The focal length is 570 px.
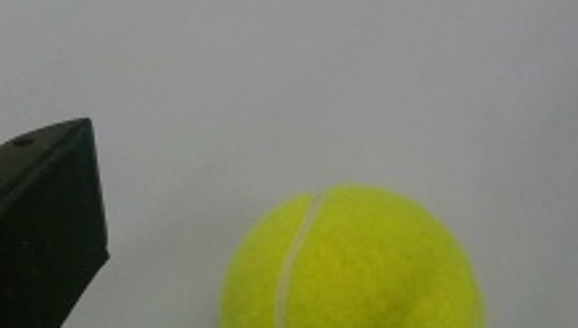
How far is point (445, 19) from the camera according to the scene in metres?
0.25

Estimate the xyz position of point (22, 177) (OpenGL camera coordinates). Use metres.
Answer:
(-0.035, -0.002, -0.077)

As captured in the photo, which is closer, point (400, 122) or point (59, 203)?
point (59, 203)

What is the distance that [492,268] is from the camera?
19.9 centimetres

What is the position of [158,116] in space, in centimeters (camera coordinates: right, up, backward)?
(-4.6, 1.7, -20.3)

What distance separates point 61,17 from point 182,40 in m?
0.04

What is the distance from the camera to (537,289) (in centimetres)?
19.8

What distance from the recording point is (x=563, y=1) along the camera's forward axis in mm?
263

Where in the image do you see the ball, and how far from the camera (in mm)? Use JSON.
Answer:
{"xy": [350, 321], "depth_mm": 119}

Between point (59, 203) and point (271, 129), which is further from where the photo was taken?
point (271, 129)

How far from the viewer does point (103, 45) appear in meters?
0.21

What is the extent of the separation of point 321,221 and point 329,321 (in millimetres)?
23

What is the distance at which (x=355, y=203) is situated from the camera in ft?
0.45

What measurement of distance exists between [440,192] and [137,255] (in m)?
0.11

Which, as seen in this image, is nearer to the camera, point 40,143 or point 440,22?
point 40,143

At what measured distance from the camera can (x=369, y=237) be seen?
128 mm

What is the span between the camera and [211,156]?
20.0cm

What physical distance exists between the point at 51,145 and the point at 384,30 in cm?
17.8
